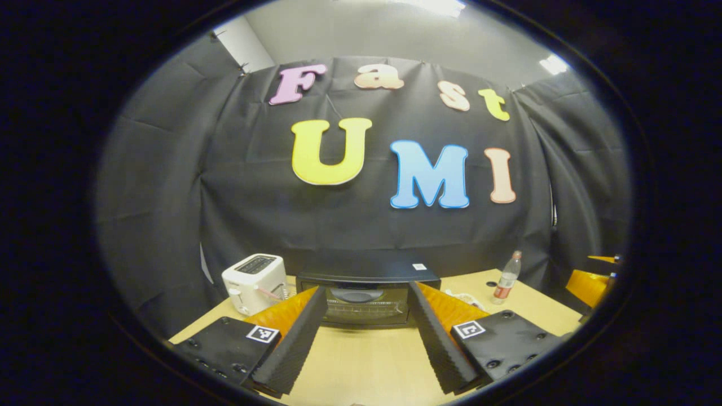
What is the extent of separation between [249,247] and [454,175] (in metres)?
1.030

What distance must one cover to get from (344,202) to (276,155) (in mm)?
399

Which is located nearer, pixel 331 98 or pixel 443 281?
pixel 443 281

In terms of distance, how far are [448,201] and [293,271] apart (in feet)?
2.551

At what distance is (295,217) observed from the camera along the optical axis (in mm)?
726

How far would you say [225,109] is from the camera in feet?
2.298

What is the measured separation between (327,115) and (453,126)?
0.619m

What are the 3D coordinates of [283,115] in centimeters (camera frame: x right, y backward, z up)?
(-39.2, -73.9, 52.0)

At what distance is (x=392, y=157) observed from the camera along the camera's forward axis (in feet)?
2.399

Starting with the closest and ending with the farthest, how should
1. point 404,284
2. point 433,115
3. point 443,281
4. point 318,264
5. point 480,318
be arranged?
point 480,318 < point 404,284 < point 318,264 < point 443,281 < point 433,115

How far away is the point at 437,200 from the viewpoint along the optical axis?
718mm

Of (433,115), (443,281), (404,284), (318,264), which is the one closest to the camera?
(404,284)

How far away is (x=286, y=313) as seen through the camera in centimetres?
9.2

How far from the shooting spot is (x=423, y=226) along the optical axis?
71.6 cm

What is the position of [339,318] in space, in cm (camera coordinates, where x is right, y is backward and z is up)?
(-5.9, -39.9, -34.7)

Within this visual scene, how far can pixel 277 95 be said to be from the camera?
2.486 feet

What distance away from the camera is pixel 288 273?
0.732 metres

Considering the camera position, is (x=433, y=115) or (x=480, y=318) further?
(x=433, y=115)

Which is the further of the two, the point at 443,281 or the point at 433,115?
the point at 433,115

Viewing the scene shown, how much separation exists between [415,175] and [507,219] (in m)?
0.561

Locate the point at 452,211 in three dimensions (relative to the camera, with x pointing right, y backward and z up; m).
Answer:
(0.392, -0.712, -0.024)

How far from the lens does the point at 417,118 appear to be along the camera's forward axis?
2.422ft

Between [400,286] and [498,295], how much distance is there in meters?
0.401
